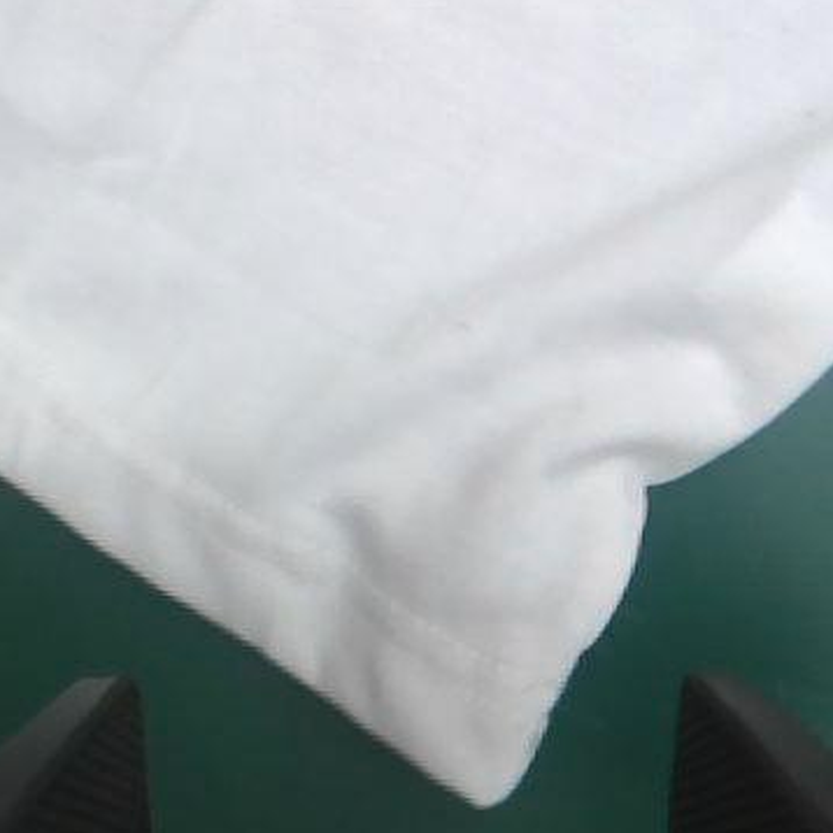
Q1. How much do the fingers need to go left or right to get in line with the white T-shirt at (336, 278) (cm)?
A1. Left: 1.0 cm

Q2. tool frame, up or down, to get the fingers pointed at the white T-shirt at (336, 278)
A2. Up

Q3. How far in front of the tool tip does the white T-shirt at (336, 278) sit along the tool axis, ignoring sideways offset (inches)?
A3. 3.2 in

